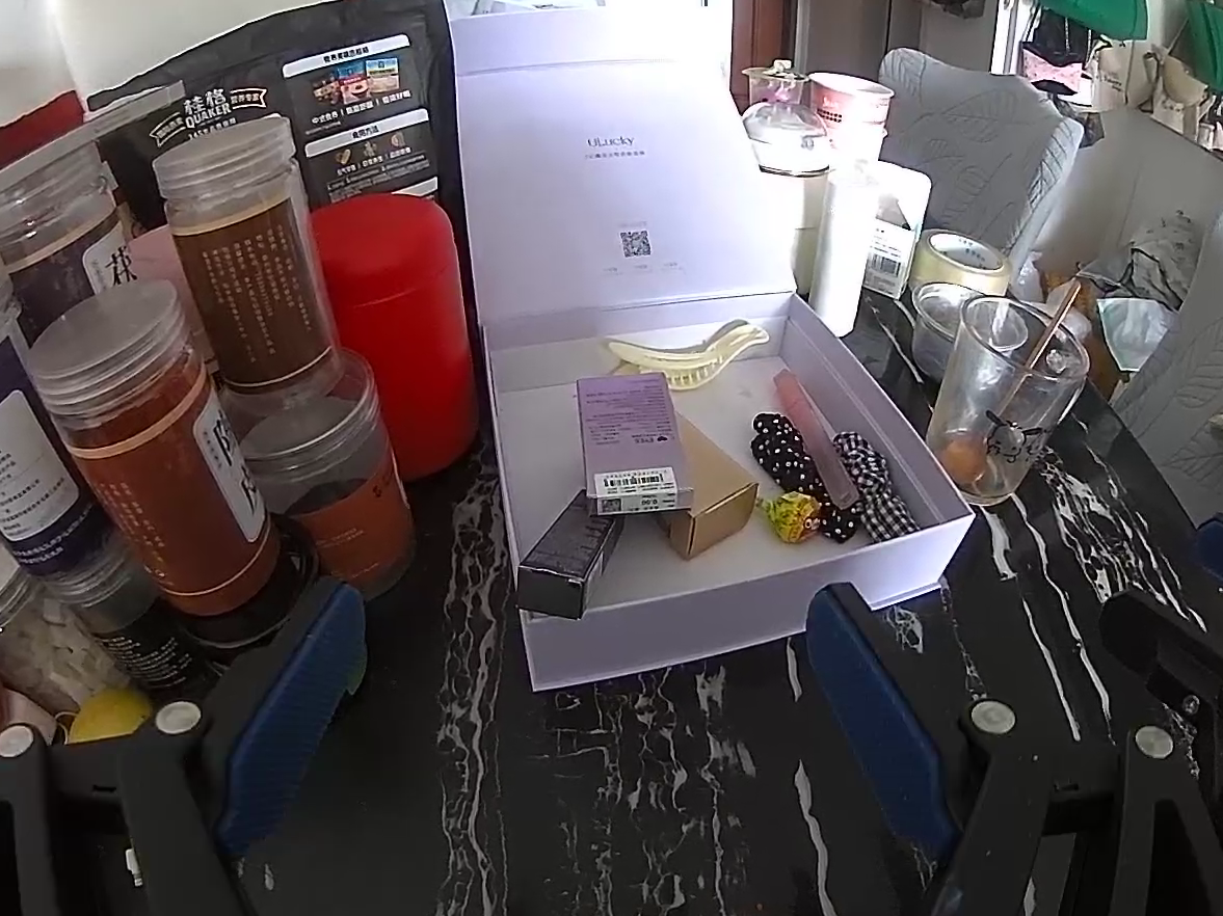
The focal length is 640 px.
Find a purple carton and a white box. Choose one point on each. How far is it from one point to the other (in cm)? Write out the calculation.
Purple carton: at (636, 468), depth ≈ 30.4 cm
White box: at (602, 136), depth ≈ 44.7 cm
Difference across the image ≈ 23.3 cm
Depth difference = 44.7 - 30.4 = 14.3 cm
Straight-line distance = √(difference across the image² + depth difference²) = √(23.3² + 14.3²) = 27.3 cm
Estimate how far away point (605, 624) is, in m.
0.249
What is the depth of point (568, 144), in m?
0.442
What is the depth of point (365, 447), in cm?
27.3
